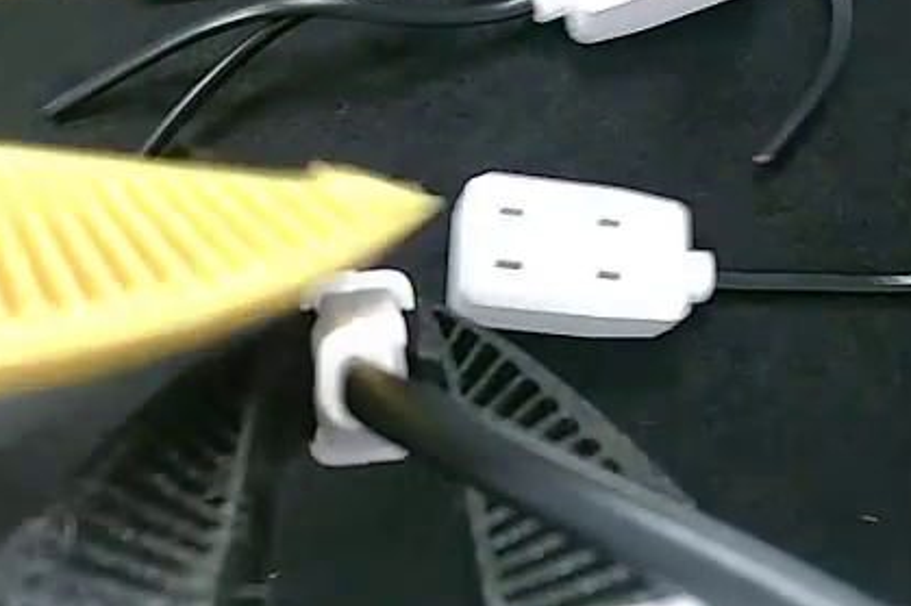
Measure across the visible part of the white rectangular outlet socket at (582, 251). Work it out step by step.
Physical size ≈ 3.3 cm
Opposite edges: (574, 334), (590, 183)
Size in pixels = √((590 - 574)² + (334 - 183)²) = 152 px
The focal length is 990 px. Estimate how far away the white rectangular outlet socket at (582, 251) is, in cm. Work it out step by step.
Distance from the camera = focal length × physical size / size in pixels = 990 × 3.3 / 152 = 21.5 cm
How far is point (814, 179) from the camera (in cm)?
23.4
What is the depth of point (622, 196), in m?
0.215
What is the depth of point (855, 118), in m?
0.240
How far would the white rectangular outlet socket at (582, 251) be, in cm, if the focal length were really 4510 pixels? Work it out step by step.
Distance from the camera = focal length × physical size / size in pixels = 4510 × 3.3 / 152 = 97.9 cm
